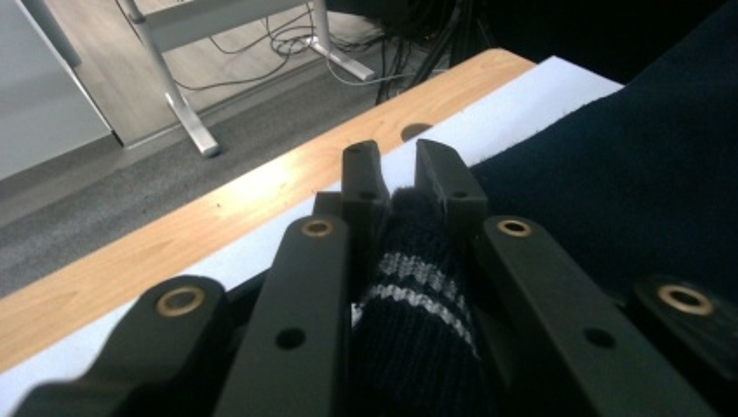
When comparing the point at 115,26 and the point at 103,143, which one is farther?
the point at 115,26

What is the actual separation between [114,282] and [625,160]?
41.7 cm

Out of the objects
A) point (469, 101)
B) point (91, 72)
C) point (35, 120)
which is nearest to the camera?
point (469, 101)

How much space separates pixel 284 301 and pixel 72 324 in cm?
38.0

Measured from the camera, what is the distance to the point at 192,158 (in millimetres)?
1420

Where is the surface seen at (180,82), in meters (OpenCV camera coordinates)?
(-0.889, -0.594, 1.769)

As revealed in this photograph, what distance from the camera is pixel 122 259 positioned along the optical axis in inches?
14.80

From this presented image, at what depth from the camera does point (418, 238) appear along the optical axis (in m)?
0.090

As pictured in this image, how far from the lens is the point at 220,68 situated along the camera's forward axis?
6.051 ft

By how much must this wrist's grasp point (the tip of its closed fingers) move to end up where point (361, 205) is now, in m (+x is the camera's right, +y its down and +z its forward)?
(-0.006, 0.004, -0.020)

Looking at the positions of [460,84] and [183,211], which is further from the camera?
[460,84]

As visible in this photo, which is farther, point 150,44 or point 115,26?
point 115,26

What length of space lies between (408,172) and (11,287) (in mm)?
1311

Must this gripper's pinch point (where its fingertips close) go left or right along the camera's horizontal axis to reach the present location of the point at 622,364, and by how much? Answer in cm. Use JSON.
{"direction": "right", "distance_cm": 2.9}

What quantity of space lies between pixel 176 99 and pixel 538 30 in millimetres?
1387

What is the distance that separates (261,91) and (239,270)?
1524 millimetres

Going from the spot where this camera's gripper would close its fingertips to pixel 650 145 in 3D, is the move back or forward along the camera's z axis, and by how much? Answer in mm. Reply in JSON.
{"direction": "forward", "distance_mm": 59}

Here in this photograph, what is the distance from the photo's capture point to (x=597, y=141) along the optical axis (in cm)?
17.0

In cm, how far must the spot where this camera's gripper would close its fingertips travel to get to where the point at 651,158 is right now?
13.4

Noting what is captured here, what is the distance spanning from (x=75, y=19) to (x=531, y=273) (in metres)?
3.099

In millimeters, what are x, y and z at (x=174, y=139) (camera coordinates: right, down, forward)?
(-773, -274, 1499)

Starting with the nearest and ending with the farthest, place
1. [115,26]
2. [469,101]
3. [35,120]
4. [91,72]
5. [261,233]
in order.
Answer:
[261,233] < [469,101] < [35,120] < [91,72] < [115,26]

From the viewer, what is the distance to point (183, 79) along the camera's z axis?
70.52 inches

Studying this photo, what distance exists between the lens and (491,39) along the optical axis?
1397 mm

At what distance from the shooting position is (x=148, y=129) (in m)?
1.543

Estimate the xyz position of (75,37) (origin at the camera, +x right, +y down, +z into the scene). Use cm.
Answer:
(-166.6, -97.4, 212.9)

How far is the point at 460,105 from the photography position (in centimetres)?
51.6
